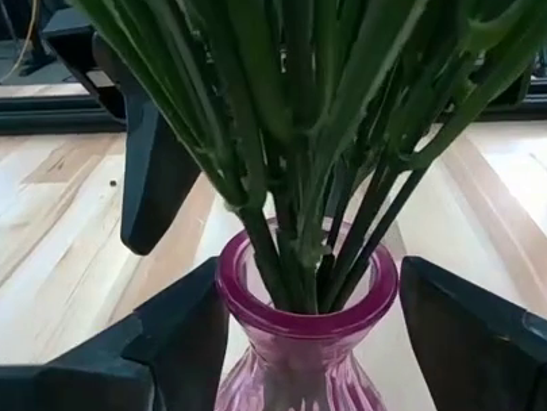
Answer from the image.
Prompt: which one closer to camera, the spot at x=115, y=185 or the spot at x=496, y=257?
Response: the spot at x=496, y=257

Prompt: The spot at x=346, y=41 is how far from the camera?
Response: around 5.8 centimeters

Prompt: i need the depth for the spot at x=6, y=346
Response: around 22.1 centimeters

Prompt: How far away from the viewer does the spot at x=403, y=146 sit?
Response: around 7.2 centimeters

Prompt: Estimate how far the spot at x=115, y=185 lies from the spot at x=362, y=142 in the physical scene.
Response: around 32.2 centimeters

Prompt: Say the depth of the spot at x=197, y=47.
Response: around 6.2 centimeters

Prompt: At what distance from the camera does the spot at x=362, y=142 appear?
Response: around 7.5 centimeters

